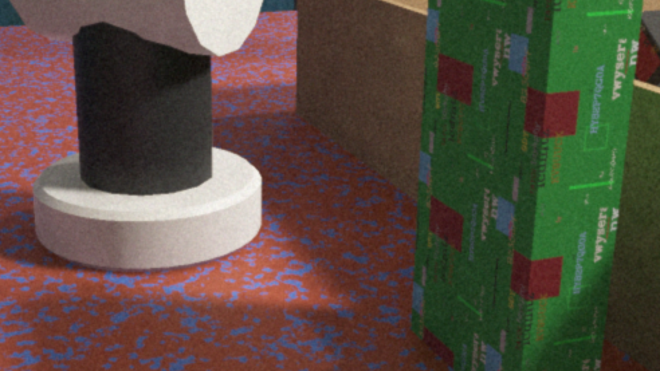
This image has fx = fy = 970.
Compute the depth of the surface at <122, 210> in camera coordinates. ~50.3 centimetres
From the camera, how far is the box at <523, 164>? ~36.3 centimetres
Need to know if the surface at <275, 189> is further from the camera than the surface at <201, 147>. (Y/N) Y
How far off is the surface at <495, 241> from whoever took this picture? ~38.6 centimetres
